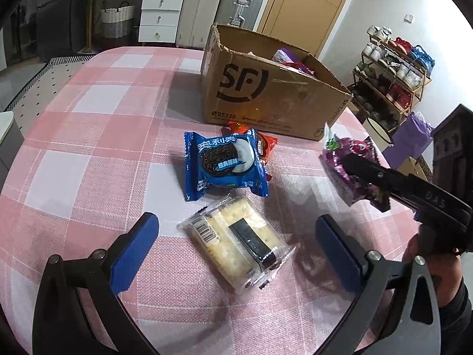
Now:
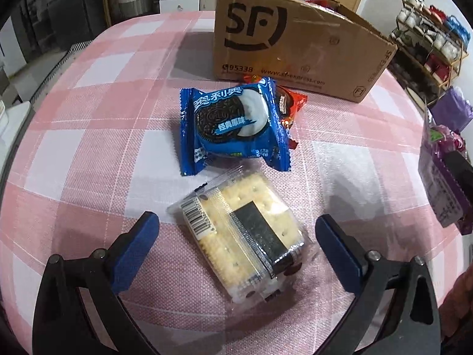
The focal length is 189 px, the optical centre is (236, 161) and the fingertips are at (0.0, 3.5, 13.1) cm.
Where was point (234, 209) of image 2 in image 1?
[231, 224]
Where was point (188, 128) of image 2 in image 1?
[192, 164]
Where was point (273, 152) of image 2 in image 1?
[256, 183]
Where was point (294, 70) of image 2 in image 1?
[268, 118]
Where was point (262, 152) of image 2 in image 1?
[249, 183]
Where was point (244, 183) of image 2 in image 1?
[236, 205]
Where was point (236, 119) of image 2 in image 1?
[231, 160]
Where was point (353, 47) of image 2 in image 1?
[316, 99]
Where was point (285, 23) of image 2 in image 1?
[266, 82]
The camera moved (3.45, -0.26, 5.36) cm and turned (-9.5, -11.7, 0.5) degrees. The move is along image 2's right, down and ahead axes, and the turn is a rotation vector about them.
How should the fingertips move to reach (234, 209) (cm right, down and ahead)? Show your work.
Match in image 1: (231, 224)
Lens distortion: small
With the camera's turn undone = (231, 224) rotated by (9.5, 11.7, -0.5) degrees = (270, 191)
Shift in x = 270 - 234 = 36 px
Pixels from centre = 270 - 236 = 34 px
Depth = (focal length * move right - pixels from centre * move ahead) / shift = (189 * 3.45 - 34 * 5.36) / 36 = (652.05 - 182.24) / 36 = 469.81 / 36 = 13.1 cm
Right of the camera = (x - centre x) * depth / focal length = (234 - 236) * 13.1 / 189 = -0.1 cm
Down from the camera = (y - centre y) * depth / focal length = (209 - 161) * 13.1 / 189 = 3.3 cm
Offset = (right, down, depth) - fingertips = (-0.1, 3.3, 13.1) - (0.0, 3.5, 13.1) = (-0.1, -0.2, 0.0) cm
Would closing now pinch that exact spot? yes
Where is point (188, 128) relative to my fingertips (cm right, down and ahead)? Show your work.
Match in image 1: (192, 164)
Lens distortion: small
With the camera's turn undone = (192, 164) rotated by (9.5, 11.7, -0.5) degrees = (231, 133)
Shift in x = 231 - 188 = 43 px
Pixels from centre = 231 - 236 = -5 px
Depth = (focal length * move right - pixels from centre * move ahead) / shift = (189 * 3.45 - (-5) * 5.36) / 43 = (652.05 - (-26.8)) / 43 = 678.85 / 43 = 15.8 cm
Right of the camera = (x - centre x) * depth / focal length = (188 - 236) * 15.8 / 189 = -4.0 cm
Down from the camera = (y - centre y) * depth / focal length = (128 - 161) * 15.8 / 189 = -2.8 cm
Offset = (right, down, depth) - fingertips = (-4.0, -2.8, 15.8) - (0.0, 3.5, 13.1) = (-4.0, -6.3, 2.7) cm
Would closing now pinch that exact spot? no
